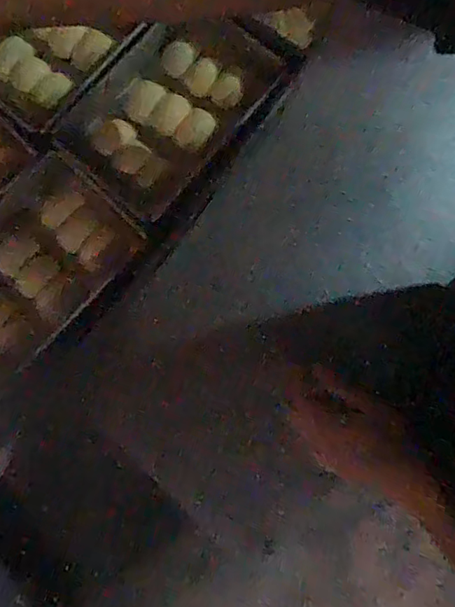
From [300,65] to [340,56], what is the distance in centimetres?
3.8

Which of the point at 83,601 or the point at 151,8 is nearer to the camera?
the point at 151,8

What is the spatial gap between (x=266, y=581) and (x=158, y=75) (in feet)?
4.51

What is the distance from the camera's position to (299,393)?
0.54m

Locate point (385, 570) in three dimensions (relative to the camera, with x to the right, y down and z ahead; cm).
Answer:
(40.0, 66.4, 145.6)

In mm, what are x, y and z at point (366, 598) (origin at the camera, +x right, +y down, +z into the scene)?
(345, 720, 1438)

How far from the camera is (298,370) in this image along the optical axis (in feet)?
1.77

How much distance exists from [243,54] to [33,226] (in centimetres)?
27.4

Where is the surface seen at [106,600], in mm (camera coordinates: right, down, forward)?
(-274, 656, 1287)

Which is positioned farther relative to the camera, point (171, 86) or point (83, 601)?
point (83, 601)

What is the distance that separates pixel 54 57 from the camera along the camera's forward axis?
504mm

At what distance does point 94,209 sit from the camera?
0.50 meters

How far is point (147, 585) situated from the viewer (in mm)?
1432

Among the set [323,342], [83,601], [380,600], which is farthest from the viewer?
[380,600]

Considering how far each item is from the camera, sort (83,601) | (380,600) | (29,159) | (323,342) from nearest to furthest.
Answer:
(29,159), (323,342), (83,601), (380,600)

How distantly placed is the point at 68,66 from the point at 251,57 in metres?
0.19

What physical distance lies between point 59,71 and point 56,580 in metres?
1.00

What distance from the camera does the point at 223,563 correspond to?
1.51 meters

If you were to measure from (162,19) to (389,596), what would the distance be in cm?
144.5

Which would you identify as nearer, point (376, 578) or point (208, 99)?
point (208, 99)

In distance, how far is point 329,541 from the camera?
1.49 metres

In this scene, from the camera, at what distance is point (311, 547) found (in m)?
1.50

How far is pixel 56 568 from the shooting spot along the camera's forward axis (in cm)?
112.1
